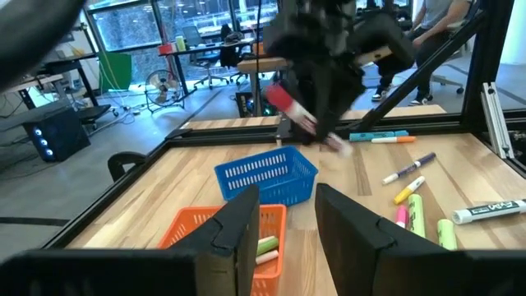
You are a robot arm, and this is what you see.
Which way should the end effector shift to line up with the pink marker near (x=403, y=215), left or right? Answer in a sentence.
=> From the hand's current position, the pink marker near (x=403, y=215) is to the right.
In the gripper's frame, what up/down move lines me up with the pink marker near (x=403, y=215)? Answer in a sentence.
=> The up/down offset of the pink marker near (x=403, y=215) from the tool axis, in the gripper's own frame, is 6.2 in down.
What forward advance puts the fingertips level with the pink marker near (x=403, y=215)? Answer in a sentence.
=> To be level with the pink marker near (x=403, y=215), the gripper must still advance 8.8 in.
